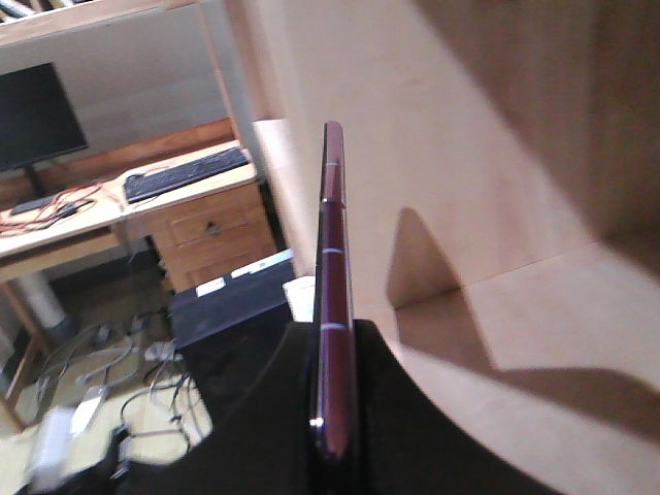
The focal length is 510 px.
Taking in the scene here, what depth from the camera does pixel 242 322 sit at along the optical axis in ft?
4.109

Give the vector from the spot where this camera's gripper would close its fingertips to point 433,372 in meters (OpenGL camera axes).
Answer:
(0.064, -0.060, -0.199)

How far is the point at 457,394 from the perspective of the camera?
0.987 feet

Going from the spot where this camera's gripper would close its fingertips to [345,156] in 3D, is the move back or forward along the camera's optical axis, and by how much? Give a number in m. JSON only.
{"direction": "forward", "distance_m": 0.187}

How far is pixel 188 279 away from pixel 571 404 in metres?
1.650

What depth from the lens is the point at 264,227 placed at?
1807 mm

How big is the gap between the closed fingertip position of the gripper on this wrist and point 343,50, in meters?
0.189

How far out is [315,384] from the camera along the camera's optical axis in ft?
0.285

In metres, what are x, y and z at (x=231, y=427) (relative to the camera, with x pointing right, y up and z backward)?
(-0.014, -0.028, -0.073)

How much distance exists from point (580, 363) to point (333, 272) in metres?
0.249

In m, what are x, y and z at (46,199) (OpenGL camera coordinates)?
(-1.046, 0.110, -1.886)

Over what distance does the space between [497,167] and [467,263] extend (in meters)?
0.072

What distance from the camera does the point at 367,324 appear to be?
0.372ft

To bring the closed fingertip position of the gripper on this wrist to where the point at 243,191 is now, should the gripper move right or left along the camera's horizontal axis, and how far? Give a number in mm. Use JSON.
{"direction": "left", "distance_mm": 298}

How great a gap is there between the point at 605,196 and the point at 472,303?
0.417ft

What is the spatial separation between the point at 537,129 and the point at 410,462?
315mm

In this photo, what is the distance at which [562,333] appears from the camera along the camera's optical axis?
1.070 feet

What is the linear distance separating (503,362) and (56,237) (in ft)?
5.339

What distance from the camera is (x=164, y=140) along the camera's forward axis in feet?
6.819

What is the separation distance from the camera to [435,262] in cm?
35.8

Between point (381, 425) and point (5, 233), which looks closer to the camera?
point (381, 425)

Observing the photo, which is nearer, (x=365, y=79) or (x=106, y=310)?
(x=365, y=79)

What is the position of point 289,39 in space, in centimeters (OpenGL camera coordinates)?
(-2.0, 9.2, -24.8)

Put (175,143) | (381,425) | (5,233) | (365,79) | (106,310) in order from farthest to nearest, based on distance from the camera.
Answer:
1. (106,310)
2. (175,143)
3. (5,233)
4. (365,79)
5. (381,425)

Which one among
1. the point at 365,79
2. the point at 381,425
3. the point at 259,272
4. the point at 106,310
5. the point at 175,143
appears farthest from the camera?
the point at 106,310

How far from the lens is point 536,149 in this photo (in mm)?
343

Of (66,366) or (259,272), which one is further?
(66,366)
